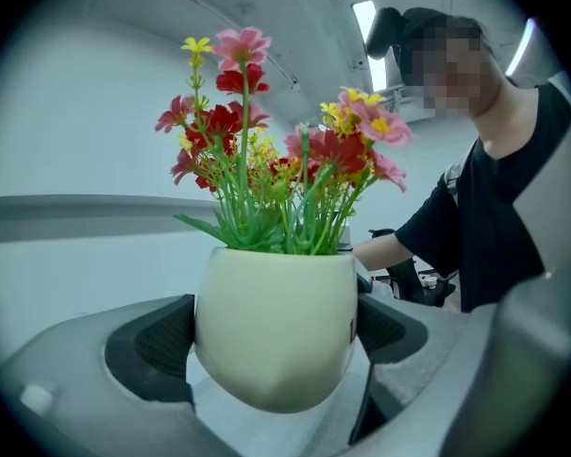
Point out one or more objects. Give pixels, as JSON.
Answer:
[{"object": "flowers", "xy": [337, 152]}, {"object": "pot", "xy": [276, 332]}]

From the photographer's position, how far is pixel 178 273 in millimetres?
694

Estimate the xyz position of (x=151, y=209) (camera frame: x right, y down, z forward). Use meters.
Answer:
(-0.754, -0.108, 0.619)

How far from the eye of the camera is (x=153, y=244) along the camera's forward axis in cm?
61.0

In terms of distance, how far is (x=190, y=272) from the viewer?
75.2 centimetres

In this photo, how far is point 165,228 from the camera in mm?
681

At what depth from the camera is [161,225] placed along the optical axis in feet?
2.180

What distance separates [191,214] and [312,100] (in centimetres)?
237.7

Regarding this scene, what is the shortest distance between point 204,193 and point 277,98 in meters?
1.832

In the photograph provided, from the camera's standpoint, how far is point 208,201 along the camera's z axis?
79.8 centimetres

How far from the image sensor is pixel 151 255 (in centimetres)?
58.9

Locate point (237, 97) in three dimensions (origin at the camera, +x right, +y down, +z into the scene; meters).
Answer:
(-0.514, -1.425, 1.172)

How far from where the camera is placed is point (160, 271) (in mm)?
614
